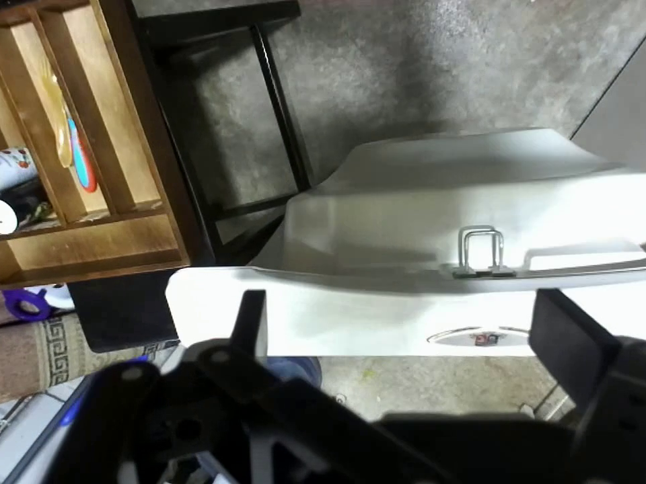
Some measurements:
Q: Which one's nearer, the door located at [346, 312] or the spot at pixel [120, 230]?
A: the door located at [346, 312]
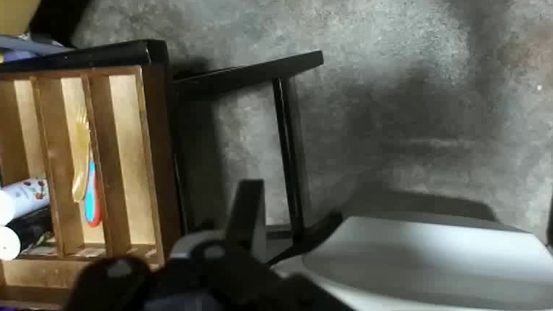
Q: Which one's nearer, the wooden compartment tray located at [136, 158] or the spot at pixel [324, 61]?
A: the wooden compartment tray located at [136, 158]
